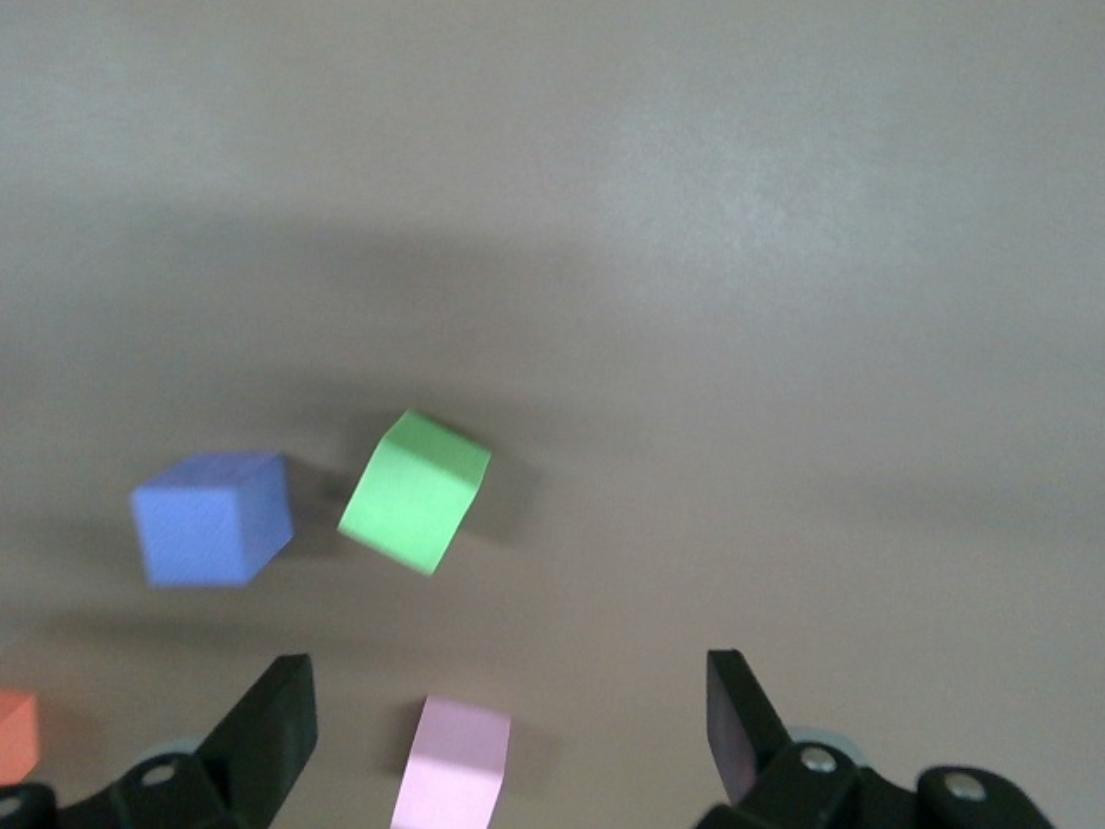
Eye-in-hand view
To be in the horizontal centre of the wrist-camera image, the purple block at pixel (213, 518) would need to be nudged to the right.
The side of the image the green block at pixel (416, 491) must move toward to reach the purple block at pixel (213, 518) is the left.
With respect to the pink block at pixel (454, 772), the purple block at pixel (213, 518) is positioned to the left in the frame.
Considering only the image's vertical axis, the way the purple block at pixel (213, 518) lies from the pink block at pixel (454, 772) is up.
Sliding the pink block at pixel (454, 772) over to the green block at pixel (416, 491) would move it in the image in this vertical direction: up.
